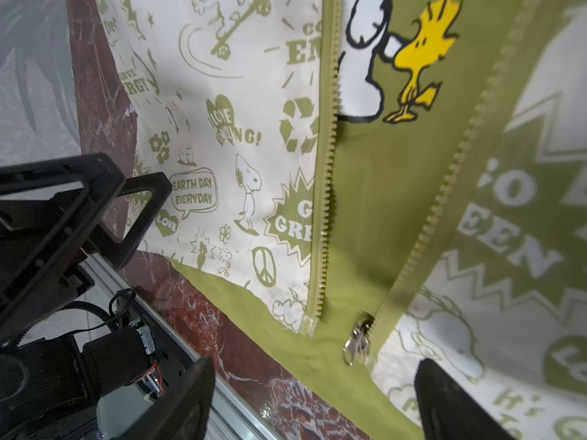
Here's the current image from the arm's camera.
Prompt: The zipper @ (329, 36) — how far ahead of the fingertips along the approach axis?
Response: Approx. 3.7 inches.

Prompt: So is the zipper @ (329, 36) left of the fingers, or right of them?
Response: Right.

